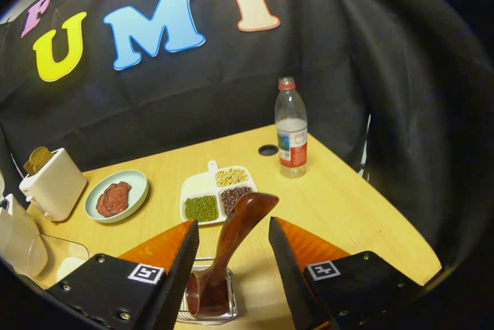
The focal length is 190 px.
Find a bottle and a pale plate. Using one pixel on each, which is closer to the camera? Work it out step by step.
Bottle: pixel (290, 112), depth: about 31.2 cm
Pale plate: pixel (133, 176), depth: about 47.7 cm
Comparison: 31.2 < 47.7
Closer: bottle
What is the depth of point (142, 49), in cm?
54.0
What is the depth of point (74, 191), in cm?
41.5
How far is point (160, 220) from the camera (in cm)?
33.7
